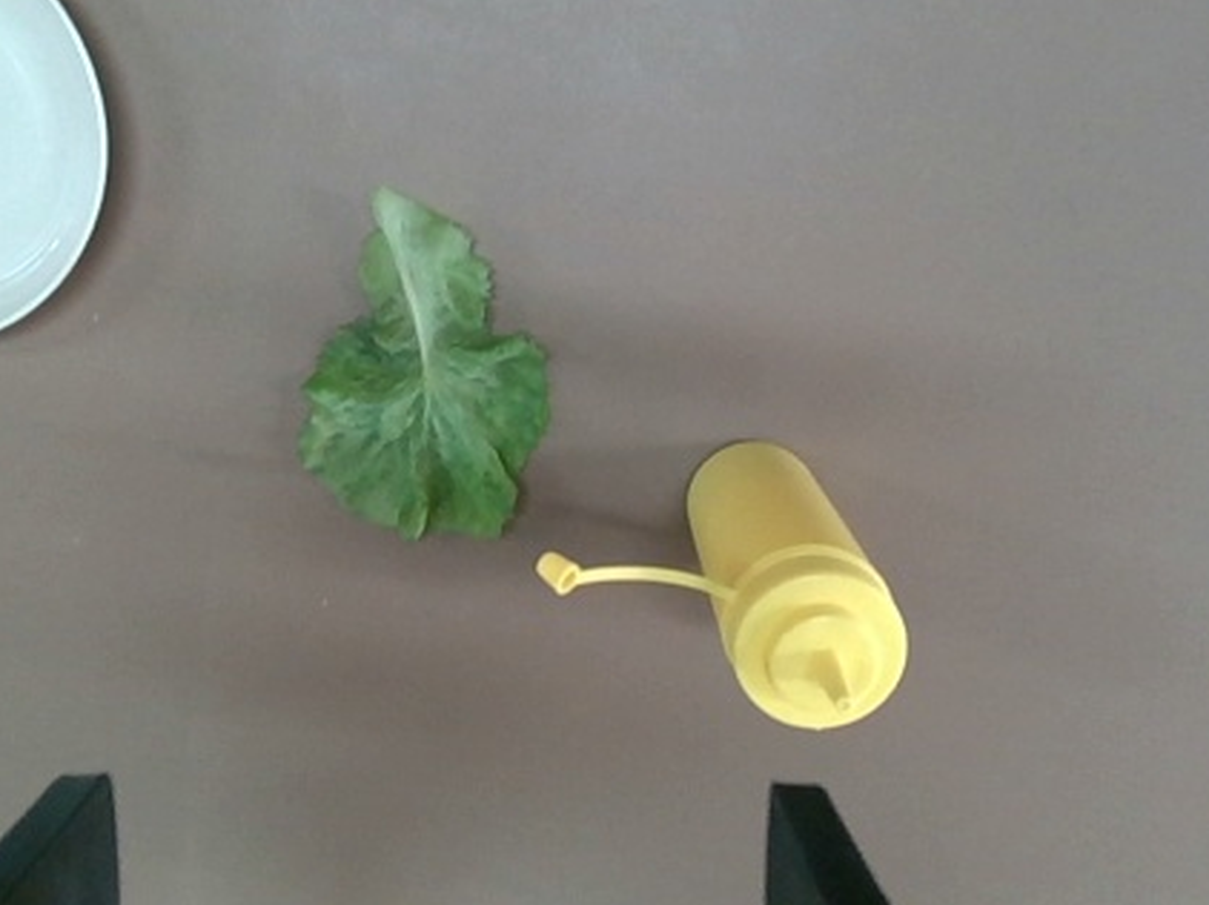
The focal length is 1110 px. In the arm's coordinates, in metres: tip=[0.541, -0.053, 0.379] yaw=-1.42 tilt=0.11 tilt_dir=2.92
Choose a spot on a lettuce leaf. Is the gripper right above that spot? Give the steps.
Lettuce leaf: pixel (425, 425)
Where the gripper would land: (526, 361)
Error right in the image ≈ -0.049 m
Error up in the image ≈ -0.029 m
Image right, in the arm's axes = (cos(yaw), sin(yaw)) = (cos(-1.42), sin(-1.42)) = (0.150, -0.989)
Image up, in the arm's axes = (-sin(yaw), cos(yaw)) = (0.989, 0.150)
Move = error right * image right + error up * image up = -0.049 * (0.150, -0.989) + (-0.029) * (0.989, 0.150) = (-0.036, 0.044) m
Goal = tip + move = (0.541, -0.053) + (-0.036, 0.044) = (0.505, -0.009) m
Length of the move = sqrt((-0.036)^2 + 0.044^2) = 0.057 m
Lined up (within 0.02 m)? 0.057 >= 0.02, so no
